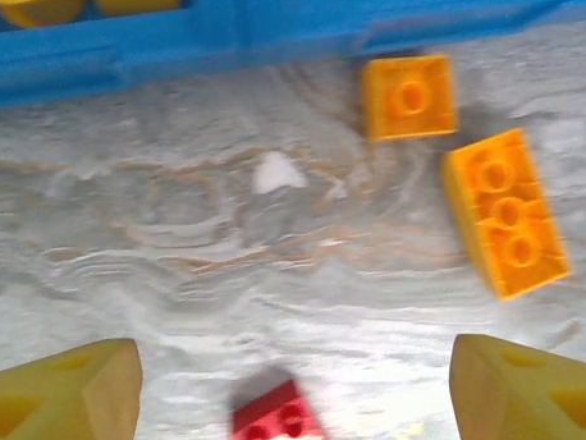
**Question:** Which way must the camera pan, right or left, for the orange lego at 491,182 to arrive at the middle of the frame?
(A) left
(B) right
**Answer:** (B) right

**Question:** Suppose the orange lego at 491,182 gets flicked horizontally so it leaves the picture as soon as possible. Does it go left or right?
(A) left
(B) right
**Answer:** (B) right

